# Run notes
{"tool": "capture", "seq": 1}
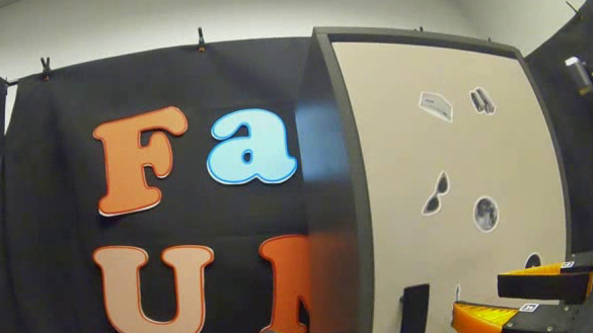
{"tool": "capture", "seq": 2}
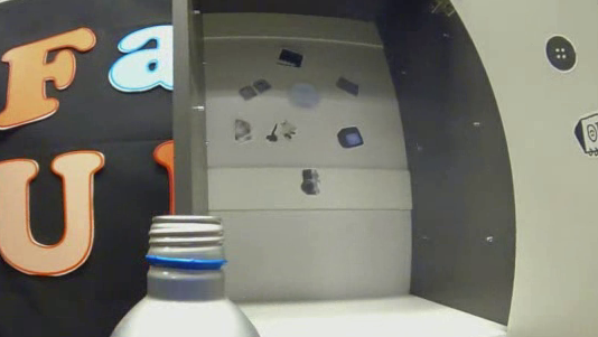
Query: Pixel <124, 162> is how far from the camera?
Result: 0.660 metres
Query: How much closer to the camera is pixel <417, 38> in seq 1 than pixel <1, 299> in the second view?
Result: 0.096 metres
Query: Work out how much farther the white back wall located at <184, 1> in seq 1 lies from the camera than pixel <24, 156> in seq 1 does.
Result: 0.675 metres
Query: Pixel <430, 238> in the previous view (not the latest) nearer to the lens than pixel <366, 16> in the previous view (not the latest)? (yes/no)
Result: yes
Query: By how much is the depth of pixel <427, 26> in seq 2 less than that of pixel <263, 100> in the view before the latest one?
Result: 0.320 metres
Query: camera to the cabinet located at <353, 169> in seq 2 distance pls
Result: 0.598 metres
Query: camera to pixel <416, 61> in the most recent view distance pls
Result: 0.599 metres
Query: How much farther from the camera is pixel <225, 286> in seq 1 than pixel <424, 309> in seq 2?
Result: 0.235 metres
